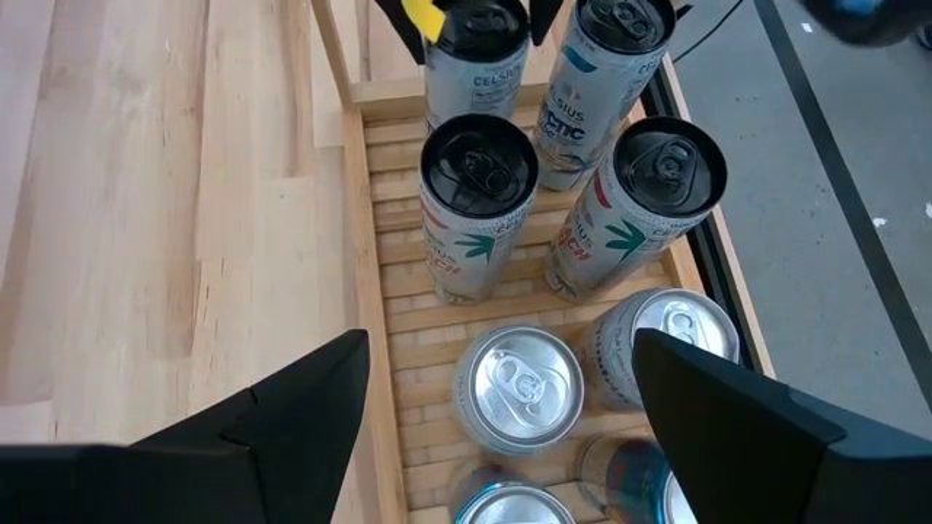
Q: Work out how far left or right the silver-topped cans at (x=519, y=386) is from the claw.
A: Right by 16 mm
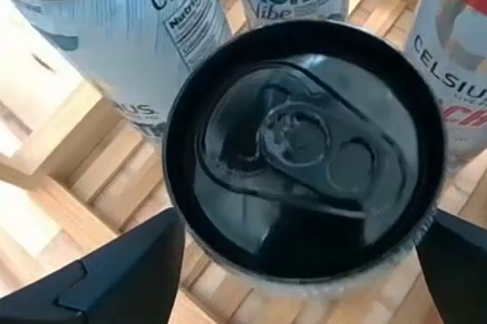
Q: Work out how far left or right the canned beverage at (x=299, y=148) is from the claw.
A: Left by 3 mm
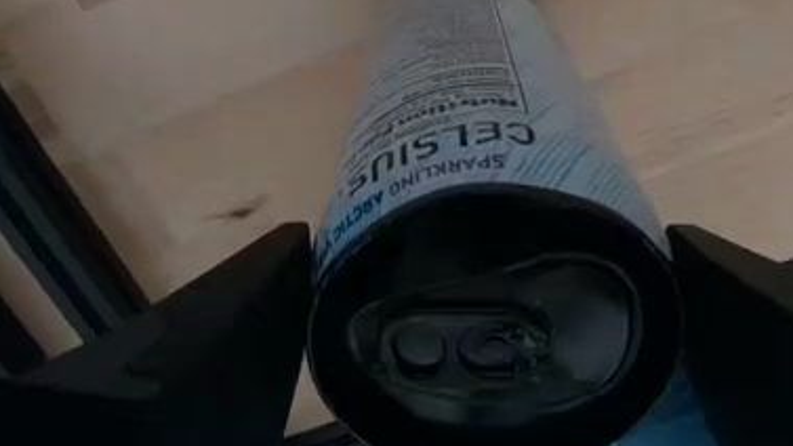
Q: Work out how far left or right the can at (x=478, y=219) is from the claw.
A: Left by 5 mm
